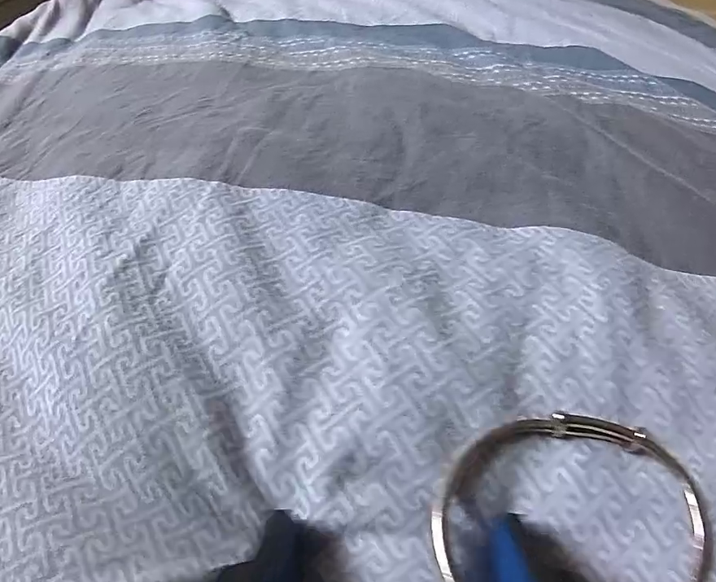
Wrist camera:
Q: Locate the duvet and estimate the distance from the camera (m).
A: [189, 347], 0.133 metres
